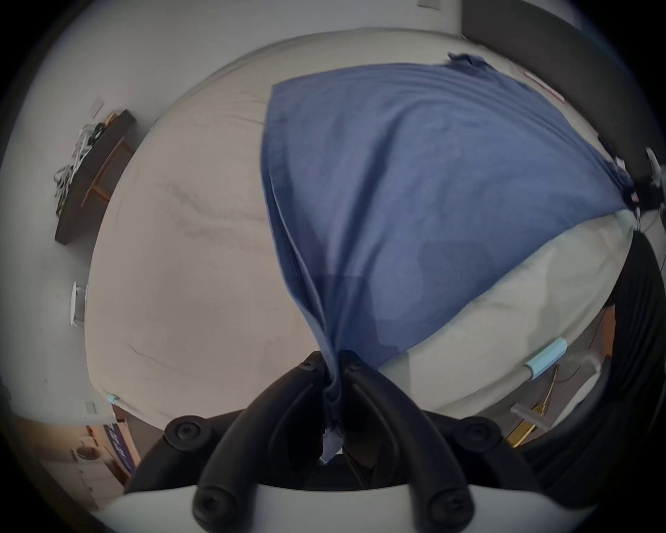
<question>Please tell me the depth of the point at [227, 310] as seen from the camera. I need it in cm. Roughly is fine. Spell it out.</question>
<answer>fifteen centimetres</answer>
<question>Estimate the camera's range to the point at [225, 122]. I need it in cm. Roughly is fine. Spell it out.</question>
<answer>twenty-six centimetres</answer>
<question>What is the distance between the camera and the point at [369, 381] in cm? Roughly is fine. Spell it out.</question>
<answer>seven centimetres</answer>
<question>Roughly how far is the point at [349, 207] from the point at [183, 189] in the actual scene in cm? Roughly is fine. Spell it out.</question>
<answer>twenty-five centimetres</answer>
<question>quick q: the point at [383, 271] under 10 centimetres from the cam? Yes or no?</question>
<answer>no</answer>
